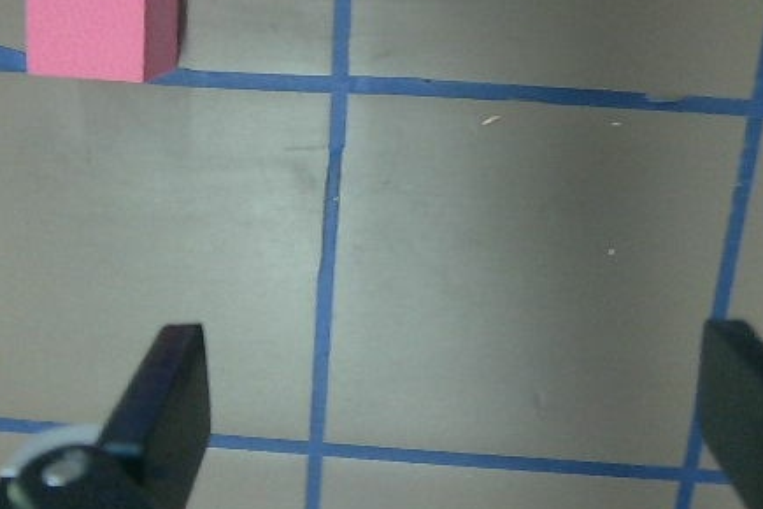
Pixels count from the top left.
Counting only the direction the gripper points, the pinkish-red block near [104, 21] is ahead of the jaw tips by 25.9 centimetres.
To line the gripper up with the pinkish-red block near [104, 21], it should move 16.1 centimetres left and 4.3 centimetres up.
